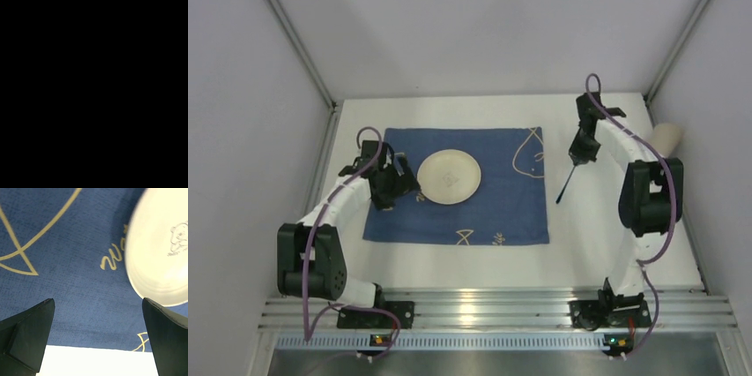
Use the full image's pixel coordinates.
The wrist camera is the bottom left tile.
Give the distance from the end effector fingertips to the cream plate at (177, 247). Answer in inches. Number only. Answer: 5.9
